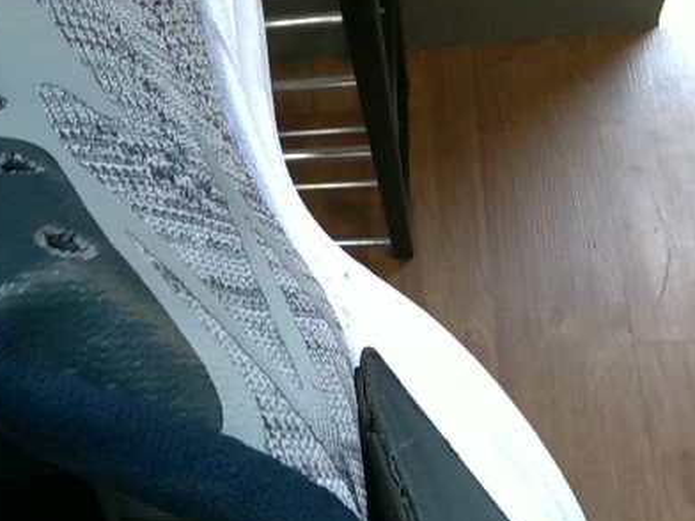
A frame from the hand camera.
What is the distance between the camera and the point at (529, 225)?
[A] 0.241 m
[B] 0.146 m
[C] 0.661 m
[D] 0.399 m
C
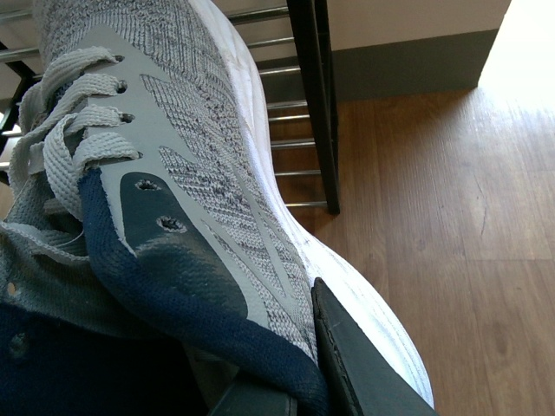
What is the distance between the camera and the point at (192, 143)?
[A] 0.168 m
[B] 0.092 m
B
